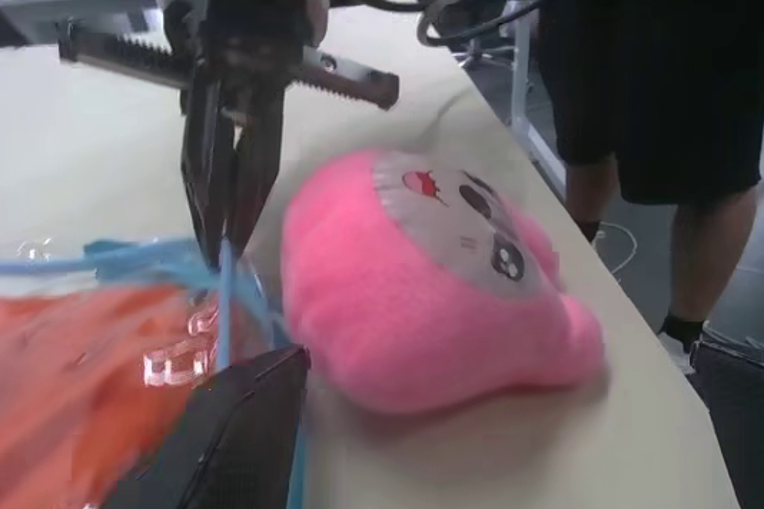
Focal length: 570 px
Tell me how wide the cloth at <427, 305> is. I need it in centimetres. Format: JSON

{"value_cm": 8.9}

I'd like the distance from the camera to the cloth at <427, 305>. I need it in centimetres. Format: JSON

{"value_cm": 14.4}

